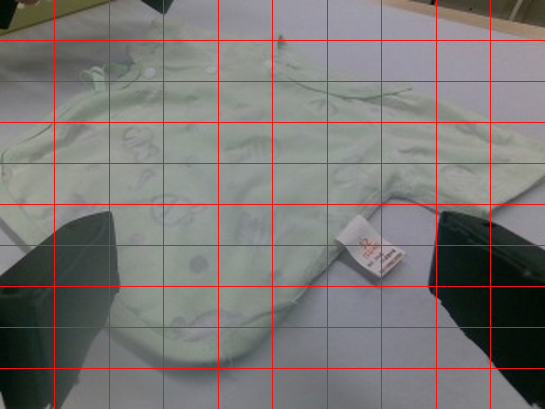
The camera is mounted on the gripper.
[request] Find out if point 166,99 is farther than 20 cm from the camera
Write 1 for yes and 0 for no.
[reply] 1
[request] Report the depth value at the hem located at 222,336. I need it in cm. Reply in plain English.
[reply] The range from the camera to the hem located at 222,336 is 14.1 cm.
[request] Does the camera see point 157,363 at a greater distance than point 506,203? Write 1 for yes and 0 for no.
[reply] 0
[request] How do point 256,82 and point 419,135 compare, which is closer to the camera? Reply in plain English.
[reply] In this photo, of point 256,82 and point 419,135, the one closer to the camera is point 419,135.
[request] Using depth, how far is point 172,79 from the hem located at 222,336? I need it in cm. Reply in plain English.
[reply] The vector from point 172,79 to the hem located at 222,336 has a length of 20.3 cm.
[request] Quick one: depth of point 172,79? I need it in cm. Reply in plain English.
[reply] The distance between the lens and point 172,79 is 27.3 cm.
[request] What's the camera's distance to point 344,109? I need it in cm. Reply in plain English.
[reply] The camera is separated from point 344,109 by 25.3 cm.
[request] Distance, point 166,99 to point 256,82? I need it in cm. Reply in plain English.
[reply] Between point 166,99 and point 256,82, the distance is 6.8 cm.
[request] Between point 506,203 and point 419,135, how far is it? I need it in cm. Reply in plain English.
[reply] distance from point 419,135 to point 506,203 is roughly 6.3 cm
